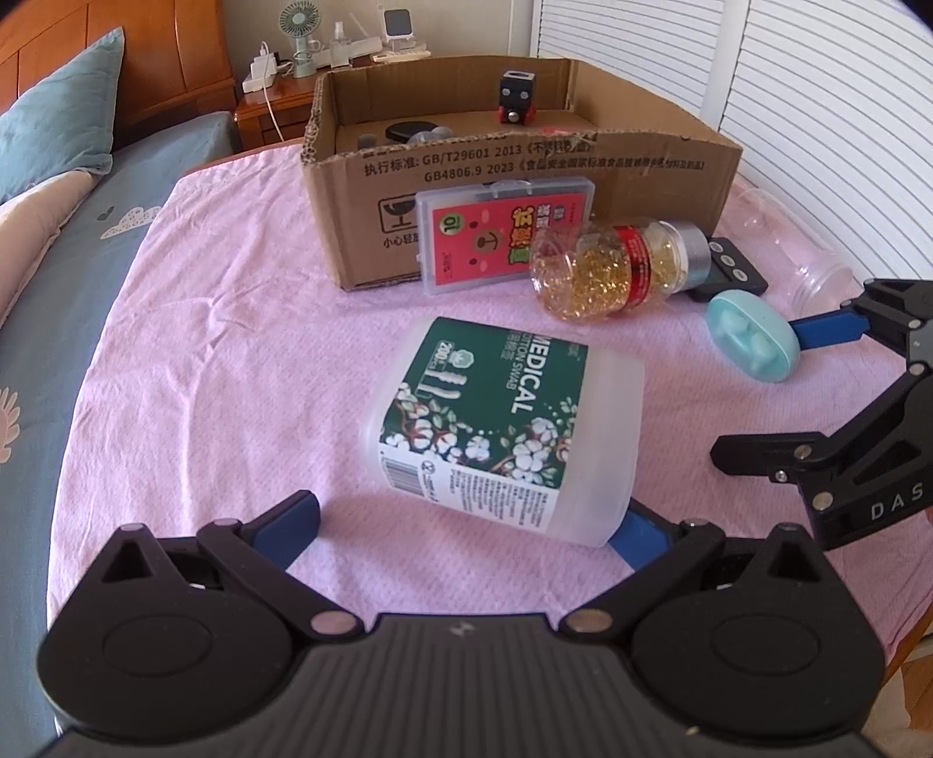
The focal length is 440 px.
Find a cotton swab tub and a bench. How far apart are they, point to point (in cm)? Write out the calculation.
Cotton swab tub: at (514, 426), depth ≈ 12.4 cm
Bench: at (234, 327), depth ≈ 20.5 cm
Offset across the image ≈ 14.2 cm
Depth offset = 20.5 - 12.4 = 8.1 cm
Total distance = sqrt(offset across the image^2 + depth offset^2) = sqrt(14.2^2 + 8.1^2) = 16.3 cm
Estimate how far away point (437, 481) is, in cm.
12.8
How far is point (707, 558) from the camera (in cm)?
7.6
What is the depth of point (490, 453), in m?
0.121
